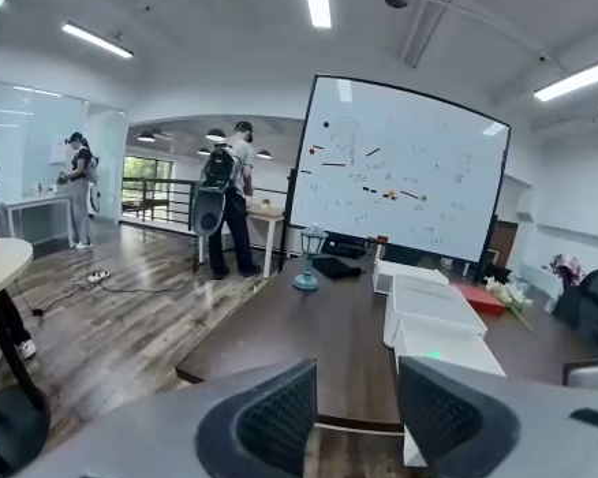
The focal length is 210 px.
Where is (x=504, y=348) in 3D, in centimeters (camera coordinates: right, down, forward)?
(48.8, 27.3, 30.0)

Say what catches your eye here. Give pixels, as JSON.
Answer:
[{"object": "package", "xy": [433, 357]}]

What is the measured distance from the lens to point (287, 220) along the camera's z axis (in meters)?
1.219

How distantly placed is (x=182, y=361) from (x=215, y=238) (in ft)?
6.454

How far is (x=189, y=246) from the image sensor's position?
3211 millimetres

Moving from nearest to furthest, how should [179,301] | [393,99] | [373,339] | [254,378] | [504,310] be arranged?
[254,378]
[373,339]
[504,310]
[393,99]
[179,301]

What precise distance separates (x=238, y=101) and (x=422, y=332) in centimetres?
403.3

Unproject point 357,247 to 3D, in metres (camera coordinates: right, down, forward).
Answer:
(0.502, 0.075, 1.747)

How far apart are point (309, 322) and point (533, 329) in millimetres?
736

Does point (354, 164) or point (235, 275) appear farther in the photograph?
point (235, 275)

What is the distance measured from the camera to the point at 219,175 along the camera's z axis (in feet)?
5.978

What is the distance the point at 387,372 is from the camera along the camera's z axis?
289 millimetres

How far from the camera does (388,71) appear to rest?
2535 mm

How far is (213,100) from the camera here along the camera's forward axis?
3.323 m

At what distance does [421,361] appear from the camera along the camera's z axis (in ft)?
0.265

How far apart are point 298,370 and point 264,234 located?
10.740 ft

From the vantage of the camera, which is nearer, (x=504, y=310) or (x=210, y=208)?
(x=504, y=310)

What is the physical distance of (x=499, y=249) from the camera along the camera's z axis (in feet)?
8.892
